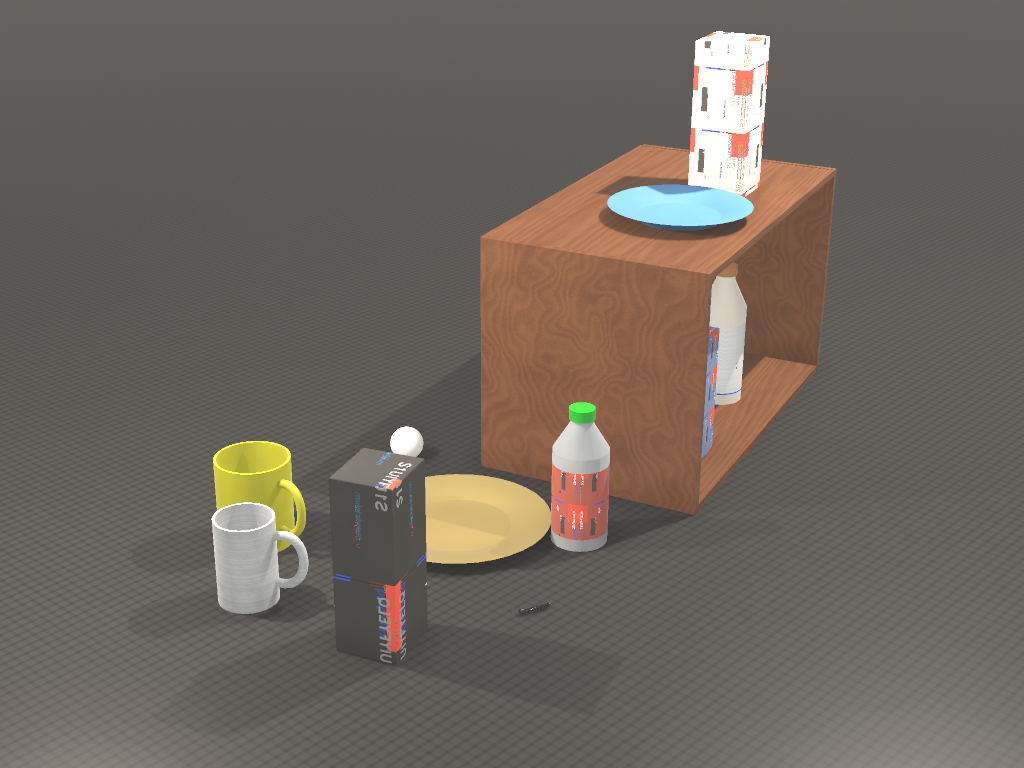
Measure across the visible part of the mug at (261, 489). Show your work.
Real size ≈ 9.3 cm
Edges: (216, 493), (296, 487)
Apparent size = √((296 - 216)² + (493 - 487)²) = 80 px
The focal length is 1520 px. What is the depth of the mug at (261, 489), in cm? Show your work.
Distance = focal length · real size / apparent size = 1520 · 9.3 / 80 = 176.7 cm
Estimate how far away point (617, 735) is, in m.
1.433
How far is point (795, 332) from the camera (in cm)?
224.8
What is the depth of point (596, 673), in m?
1.527
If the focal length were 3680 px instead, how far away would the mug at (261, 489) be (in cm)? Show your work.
Distance = focal length · real size / apparent size = 3680 · 9.3 / 80 = 427.8 cm
